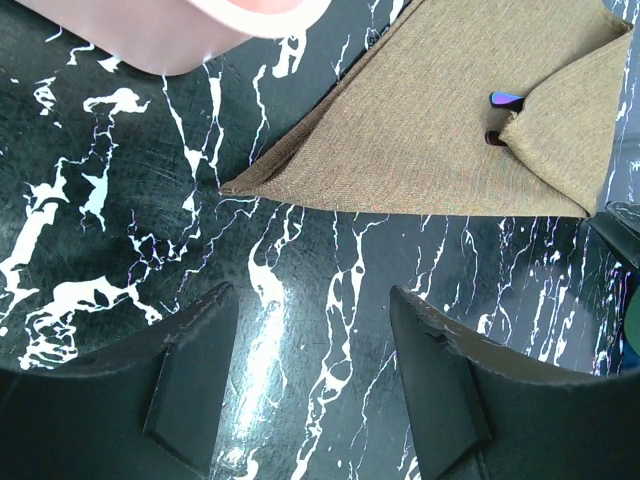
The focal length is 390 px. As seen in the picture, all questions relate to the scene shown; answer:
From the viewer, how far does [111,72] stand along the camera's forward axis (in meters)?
0.151

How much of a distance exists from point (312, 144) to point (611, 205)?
1.258 feet

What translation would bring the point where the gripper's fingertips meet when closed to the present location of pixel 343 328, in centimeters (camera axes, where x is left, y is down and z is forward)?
(-1.5, 3.2, 8.5)

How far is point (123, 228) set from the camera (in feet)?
0.518

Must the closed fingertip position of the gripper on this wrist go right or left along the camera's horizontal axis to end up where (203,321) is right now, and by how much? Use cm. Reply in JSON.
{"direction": "left", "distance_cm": 2.9}

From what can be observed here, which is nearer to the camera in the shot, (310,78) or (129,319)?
(129,319)

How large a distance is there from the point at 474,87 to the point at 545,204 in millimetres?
135

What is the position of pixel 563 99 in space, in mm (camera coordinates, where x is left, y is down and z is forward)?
(-231, -138, 368)

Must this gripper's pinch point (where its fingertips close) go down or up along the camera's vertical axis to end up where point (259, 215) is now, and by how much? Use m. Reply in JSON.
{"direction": "up", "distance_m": 0.033}

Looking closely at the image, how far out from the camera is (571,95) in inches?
14.76

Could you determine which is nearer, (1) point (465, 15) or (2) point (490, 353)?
(2) point (490, 353)

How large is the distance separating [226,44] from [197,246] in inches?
3.48

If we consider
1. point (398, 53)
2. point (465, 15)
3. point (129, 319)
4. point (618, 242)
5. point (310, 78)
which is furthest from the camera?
point (618, 242)

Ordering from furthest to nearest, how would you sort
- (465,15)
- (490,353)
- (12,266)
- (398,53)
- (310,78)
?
(465,15) > (398,53) > (310,78) > (12,266) > (490,353)

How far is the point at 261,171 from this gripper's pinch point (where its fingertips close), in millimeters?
73

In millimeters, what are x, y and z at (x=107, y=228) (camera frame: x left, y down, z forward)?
(85, -6, 154)

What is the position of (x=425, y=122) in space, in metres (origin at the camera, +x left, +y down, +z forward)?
(-0.069, -0.081, 0.259)

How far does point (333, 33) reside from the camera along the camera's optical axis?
21.3 cm

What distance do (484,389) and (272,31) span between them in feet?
0.312

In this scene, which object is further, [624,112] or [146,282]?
[624,112]

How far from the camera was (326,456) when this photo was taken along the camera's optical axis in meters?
0.234

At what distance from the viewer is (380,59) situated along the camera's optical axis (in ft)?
0.742

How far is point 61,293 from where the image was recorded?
0.147 meters

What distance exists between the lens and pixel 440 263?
287 mm

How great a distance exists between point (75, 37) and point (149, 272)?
0.093 metres

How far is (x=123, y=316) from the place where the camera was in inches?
6.31

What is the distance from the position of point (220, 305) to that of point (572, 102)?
0.408 m
